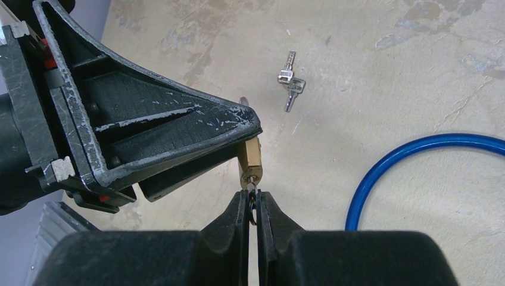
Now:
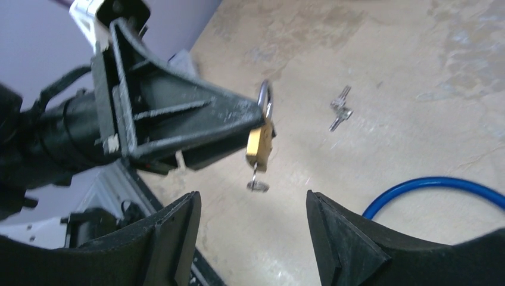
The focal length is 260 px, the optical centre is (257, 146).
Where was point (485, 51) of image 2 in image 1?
out of view
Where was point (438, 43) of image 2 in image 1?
out of view
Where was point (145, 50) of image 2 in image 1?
moved
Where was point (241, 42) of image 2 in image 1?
[153, 29]
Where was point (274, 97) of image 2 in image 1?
[210, 87]
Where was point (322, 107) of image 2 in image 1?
[269, 85]
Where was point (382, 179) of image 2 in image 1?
[362, 156]
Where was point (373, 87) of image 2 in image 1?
[321, 46]
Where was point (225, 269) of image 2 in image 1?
out of view
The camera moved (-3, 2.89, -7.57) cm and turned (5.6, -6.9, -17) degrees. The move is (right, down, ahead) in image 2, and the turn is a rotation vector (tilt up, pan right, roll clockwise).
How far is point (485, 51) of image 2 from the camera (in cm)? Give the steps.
Same point in image 1: out of view, so can't triangulate
Depth ~ 31.1 cm
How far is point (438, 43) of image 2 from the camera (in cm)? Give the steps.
Same point in image 1: out of view, so can't triangulate
Depth ~ 34.3 cm
